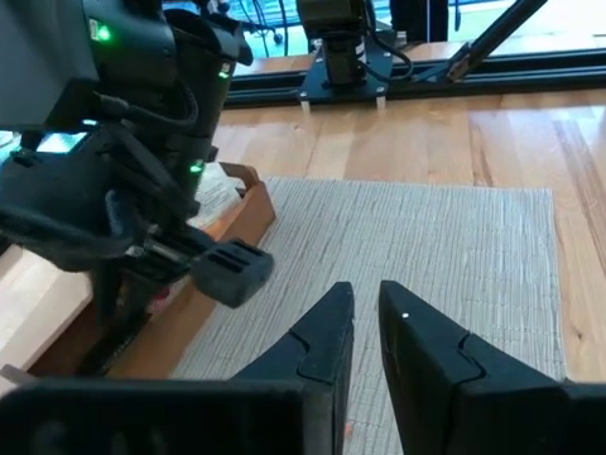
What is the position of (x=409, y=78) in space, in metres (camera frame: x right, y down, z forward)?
(0.145, -0.200, 0.545)

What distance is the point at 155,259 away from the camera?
0.25m

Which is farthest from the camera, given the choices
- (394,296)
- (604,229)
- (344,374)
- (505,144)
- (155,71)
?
(505,144)

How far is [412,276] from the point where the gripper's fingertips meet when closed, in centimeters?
25.4

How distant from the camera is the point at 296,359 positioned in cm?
6.5

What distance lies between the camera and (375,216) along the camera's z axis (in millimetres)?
410

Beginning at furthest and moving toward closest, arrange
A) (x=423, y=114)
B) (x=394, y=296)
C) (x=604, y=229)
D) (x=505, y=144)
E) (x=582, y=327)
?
(x=423, y=114) → (x=505, y=144) → (x=604, y=229) → (x=582, y=327) → (x=394, y=296)

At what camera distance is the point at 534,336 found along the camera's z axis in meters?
0.29

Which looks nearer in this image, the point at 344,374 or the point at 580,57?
the point at 344,374

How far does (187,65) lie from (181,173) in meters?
0.06

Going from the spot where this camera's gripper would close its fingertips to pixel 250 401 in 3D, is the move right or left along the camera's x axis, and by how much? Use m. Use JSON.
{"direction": "left", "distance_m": 0.022}

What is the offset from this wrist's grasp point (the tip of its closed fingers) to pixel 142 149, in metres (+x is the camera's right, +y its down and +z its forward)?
(-0.099, -0.059, 0.104)

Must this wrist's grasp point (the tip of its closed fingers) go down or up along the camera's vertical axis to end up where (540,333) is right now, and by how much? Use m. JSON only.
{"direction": "down", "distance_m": 0.058}

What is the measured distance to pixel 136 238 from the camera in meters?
0.21

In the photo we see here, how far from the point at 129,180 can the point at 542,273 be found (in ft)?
1.02

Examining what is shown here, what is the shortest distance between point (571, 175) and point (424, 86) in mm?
223

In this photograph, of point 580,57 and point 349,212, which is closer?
point 349,212

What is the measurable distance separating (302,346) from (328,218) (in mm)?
357

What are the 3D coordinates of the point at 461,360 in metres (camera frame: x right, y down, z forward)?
(0.026, 0.021, 0.064)

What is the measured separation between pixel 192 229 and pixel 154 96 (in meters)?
0.09

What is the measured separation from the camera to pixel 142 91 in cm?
20.1

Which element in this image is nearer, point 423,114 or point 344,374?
point 344,374

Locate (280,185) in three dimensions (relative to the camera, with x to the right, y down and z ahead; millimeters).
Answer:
(-25, -49, 478)

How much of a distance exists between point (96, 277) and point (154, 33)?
144 mm

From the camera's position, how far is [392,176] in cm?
44.8

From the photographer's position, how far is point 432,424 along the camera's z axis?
68mm

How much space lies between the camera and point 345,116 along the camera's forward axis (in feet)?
1.82
